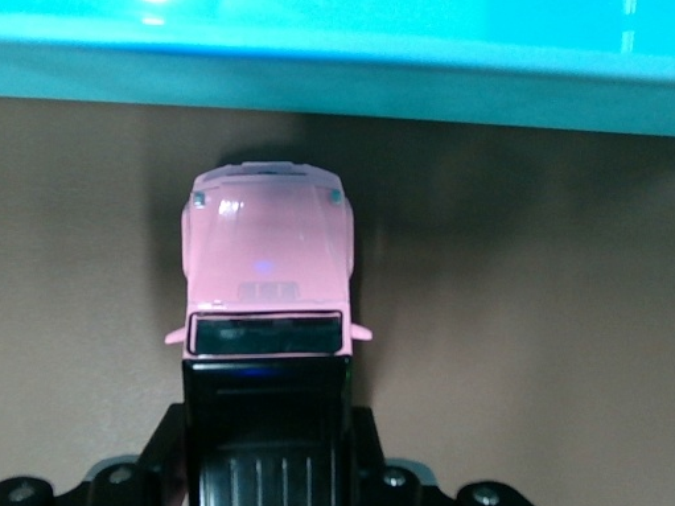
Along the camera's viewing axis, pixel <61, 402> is 172 mm out.
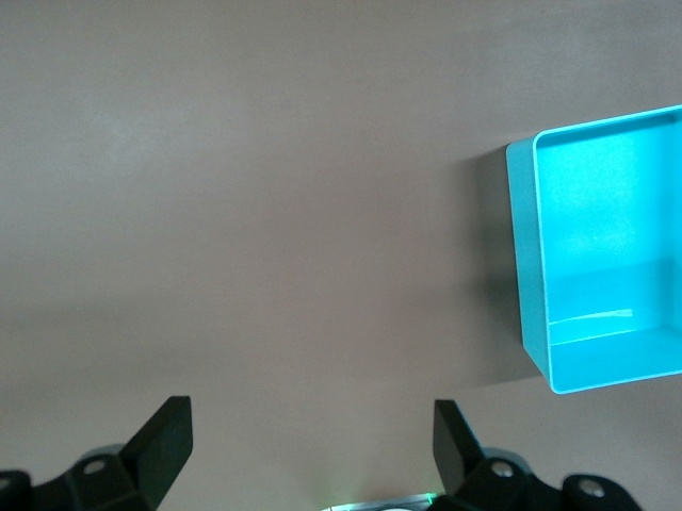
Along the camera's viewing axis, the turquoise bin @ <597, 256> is 574 mm out.
